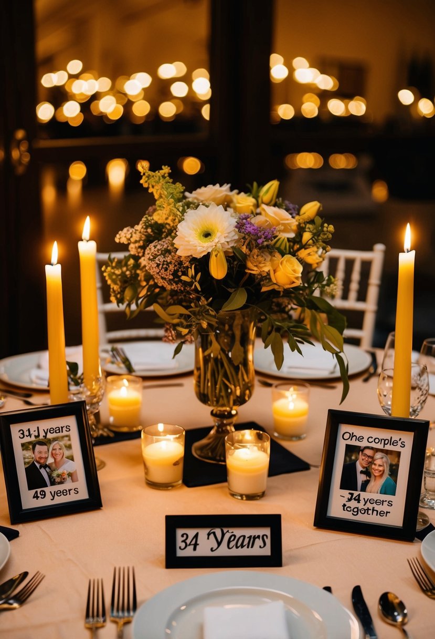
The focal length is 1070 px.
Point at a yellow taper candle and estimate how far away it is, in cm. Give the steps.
Position in the image: (404, 331)
Endpoints: (400, 416), (408, 224)
Apparent span = sqrt((408 - 400)^2 + (416 - 224)^2) = 192 px
Actual span ≈ 24.6 cm
Depth = focal length * actual span / apparent span = 1070 * 24.6 / 192 = 137.1 cm
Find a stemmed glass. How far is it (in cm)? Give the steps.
Position in the image: (414, 407)
Endpoints: (411, 364), (422, 527)
Apparent span = sqrt((422 - 411)^2 + (527 - 364)^2) = 163 px
Actual span ≈ 22.4 cm
Depth = focal length * actual span / apparent span = 1070 * 22.4 / 163 = 147.0 cm
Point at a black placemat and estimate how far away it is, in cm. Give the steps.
Position in the image: (219, 470)
Endpoints: (184, 461), (305, 461)
Apparent span = 305 - 184 = 121 px
Actual span ≈ 17.1 cm
Depth = focal length * actual span / apparent span = 1070 * 17.1 / 121 = 151.2 cm
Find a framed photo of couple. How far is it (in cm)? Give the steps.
Position in the image: (371, 475)
Endpoints: (364, 533), (378, 416)
Apparent span = sqrt((378 - 364)^2 + (533 - 416)^2) = 118 px
Actual span ≈ 14.8 cm
Depth = focal length * actual span / apparent span = 1070 * 14.8 / 118 = 134.2 cm
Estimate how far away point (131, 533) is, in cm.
133.3
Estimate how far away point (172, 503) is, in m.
1.401
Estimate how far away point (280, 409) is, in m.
1.603
